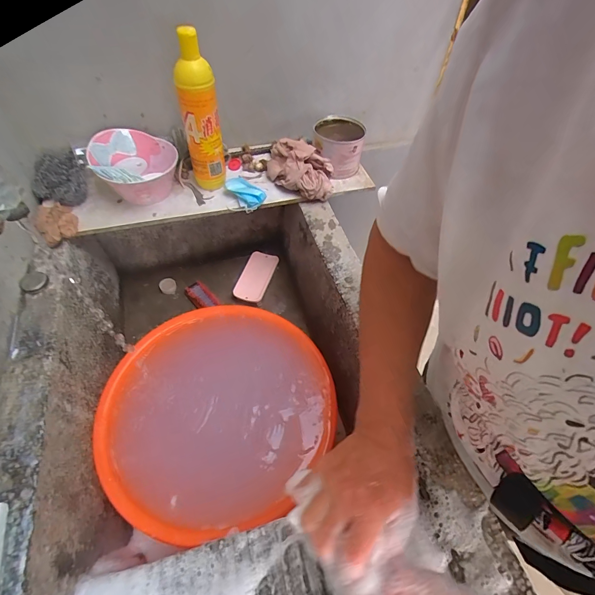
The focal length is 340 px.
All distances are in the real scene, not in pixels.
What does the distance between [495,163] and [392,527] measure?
0.984 feet

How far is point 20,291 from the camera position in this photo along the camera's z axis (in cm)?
49.2

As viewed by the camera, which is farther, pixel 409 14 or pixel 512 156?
pixel 409 14

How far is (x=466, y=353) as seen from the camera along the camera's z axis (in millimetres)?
248

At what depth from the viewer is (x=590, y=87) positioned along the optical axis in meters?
0.141

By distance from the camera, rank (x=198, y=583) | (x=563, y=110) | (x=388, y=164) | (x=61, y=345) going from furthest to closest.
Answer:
(x=388, y=164) > (x=61, y=345) > (x=198, y=583) > (x=563, y=110)

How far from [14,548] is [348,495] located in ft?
1.075

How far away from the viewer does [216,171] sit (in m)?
0.604

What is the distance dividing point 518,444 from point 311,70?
643 millimetres

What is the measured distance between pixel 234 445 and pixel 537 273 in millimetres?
446

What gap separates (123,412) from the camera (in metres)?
0.518

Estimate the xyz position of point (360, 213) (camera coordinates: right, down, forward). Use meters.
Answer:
(0.123, -0.166, 0.677)

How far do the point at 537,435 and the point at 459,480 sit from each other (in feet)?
0.727

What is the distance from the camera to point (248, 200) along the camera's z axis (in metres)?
0.600

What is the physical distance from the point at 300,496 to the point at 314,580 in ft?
0.334

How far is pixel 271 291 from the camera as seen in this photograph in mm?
784

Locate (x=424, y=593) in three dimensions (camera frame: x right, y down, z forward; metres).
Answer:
(0.102, 0.237, 0.276)

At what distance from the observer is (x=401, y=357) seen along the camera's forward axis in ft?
1.150

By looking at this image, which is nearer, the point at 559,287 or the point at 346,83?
the point at 559,287

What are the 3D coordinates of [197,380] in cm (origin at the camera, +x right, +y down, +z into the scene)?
(-16.0, 13.3, 55.2)

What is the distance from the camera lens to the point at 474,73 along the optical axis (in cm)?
18.6

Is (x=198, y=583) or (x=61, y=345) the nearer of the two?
(x=198, y=583)

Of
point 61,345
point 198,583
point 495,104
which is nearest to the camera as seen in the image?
point 495,104
